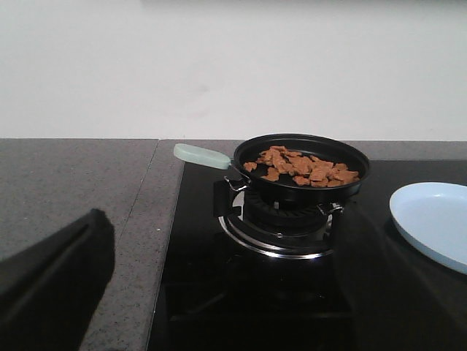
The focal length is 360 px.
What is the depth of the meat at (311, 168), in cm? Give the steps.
True size ≈ 13.0 cm
Endpoints: (255, 160), (358, 176)
Apparent size = √((358 − 255)² + (176 − 160)²) = 104 px
Distance from the camera = focal length × true size / apparent size = 360 × 13.0 / 104 = 45.0 cm
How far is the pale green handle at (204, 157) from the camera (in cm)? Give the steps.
True size ≈ 6.3 cm
Endpoints: (173, 150), (229, 163)
Apparent size = √((229 − 173)² + (163 − 150)²) = 57 px
Distance from the camera = focal length × true size / apparent size = 360 × 6.3 / 57 = 39.8 cm
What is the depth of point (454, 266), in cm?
37.1
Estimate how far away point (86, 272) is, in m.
0.083
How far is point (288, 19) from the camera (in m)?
0.624
